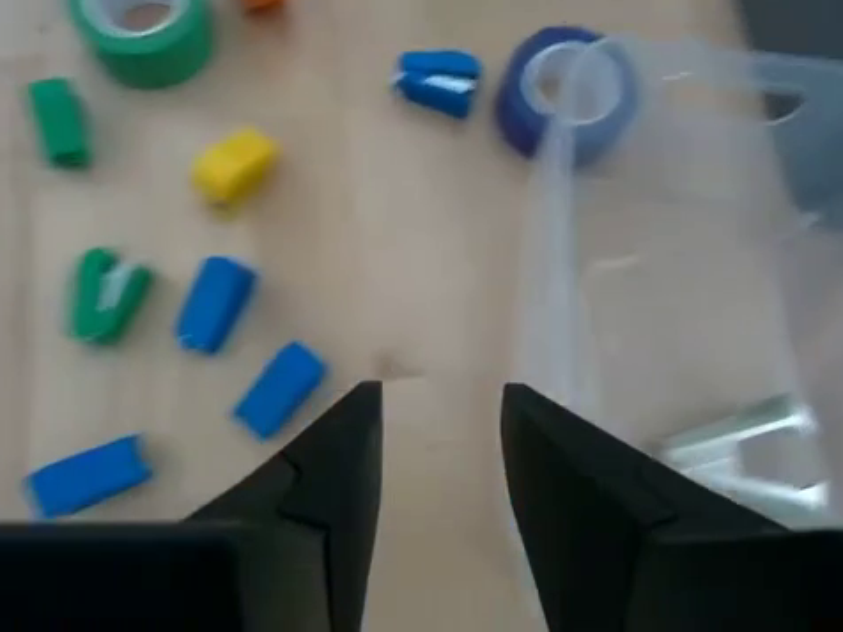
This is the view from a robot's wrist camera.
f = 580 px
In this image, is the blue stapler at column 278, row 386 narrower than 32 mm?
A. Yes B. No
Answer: A. Yes
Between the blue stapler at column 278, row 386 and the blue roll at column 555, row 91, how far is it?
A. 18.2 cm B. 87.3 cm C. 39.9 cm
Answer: A. 18.2 cm
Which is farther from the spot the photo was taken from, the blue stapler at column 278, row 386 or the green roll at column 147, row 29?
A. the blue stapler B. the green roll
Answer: B. the green roll
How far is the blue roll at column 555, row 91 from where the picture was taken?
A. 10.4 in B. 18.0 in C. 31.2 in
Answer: A. 10.4 in
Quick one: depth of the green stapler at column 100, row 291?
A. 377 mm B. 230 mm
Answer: B. 230 mm
